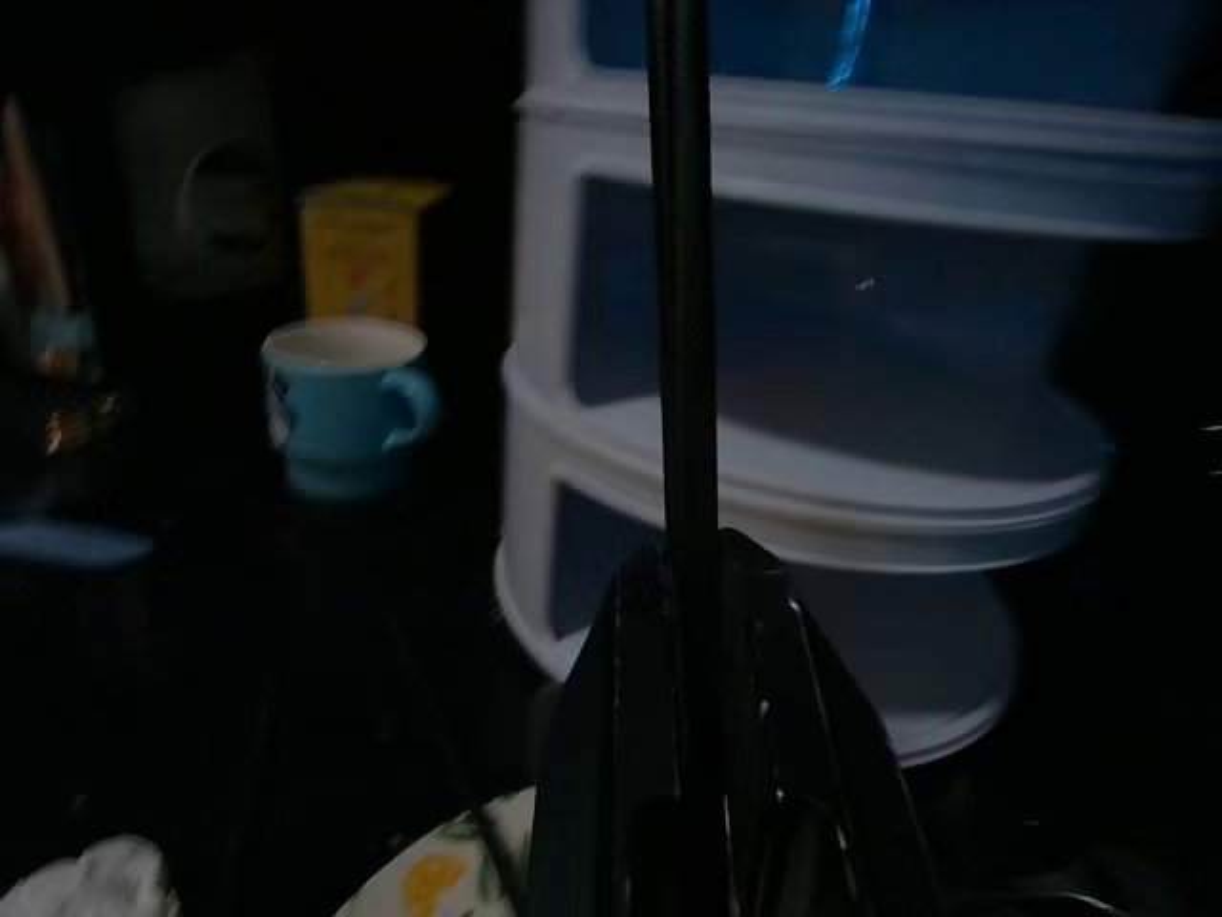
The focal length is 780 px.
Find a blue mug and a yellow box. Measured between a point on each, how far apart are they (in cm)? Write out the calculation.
Blue mug: at (346, 405), depth ~ 40.2 cm
Yellow box: at (367, 251), depth ~ 47.0 cm
Gap across the image ~ 9.9 cm
Depth gap = 47.0 - 40.2 = 6.8 cm
Straight-line distance = sqrt(gap across the image**2 + depth gap**2) = sqrt(9.9**2 + 6.8**2) = 12.0 cm
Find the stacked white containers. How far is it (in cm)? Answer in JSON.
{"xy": [821, 480], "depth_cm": 25.6}
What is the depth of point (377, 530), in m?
0.414
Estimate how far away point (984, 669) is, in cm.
32.0
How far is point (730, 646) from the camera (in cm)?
8.3
